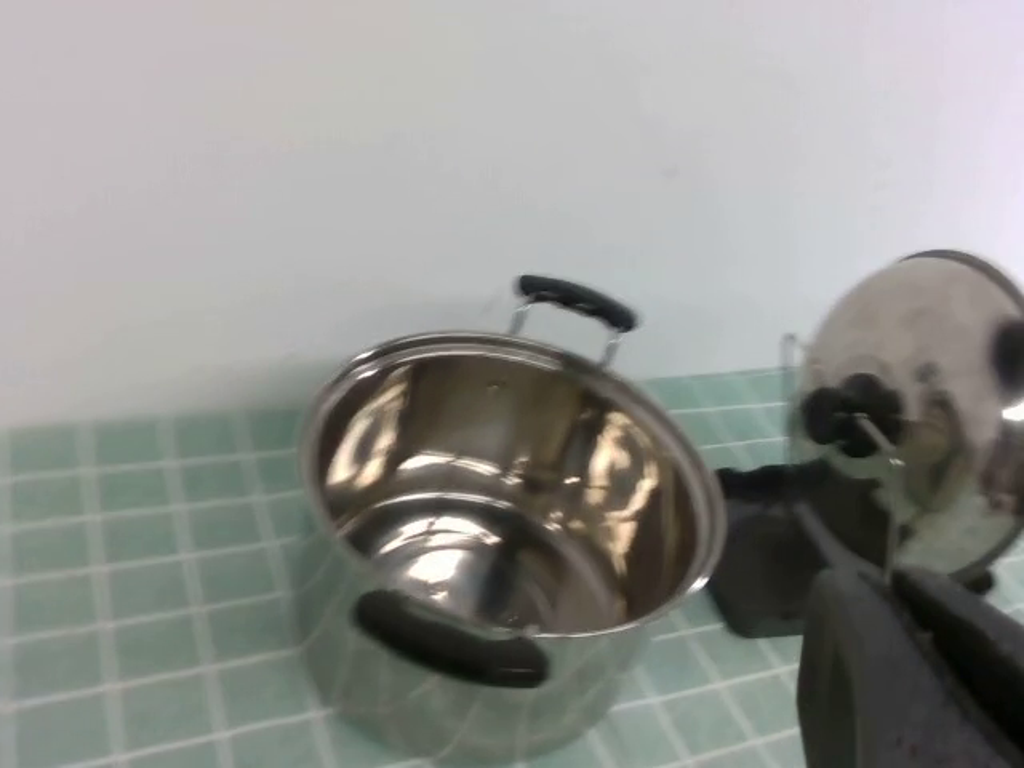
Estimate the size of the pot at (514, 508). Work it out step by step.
Physical size ≈ 24.7 cm
Edge pixels: (399, 339), (585, 729)
Apparent size = sqrt((585 - 399)^2 + (729 - 339)^2) = 432 px
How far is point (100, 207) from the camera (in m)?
0.57
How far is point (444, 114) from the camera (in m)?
0.60
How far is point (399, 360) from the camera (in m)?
0.58
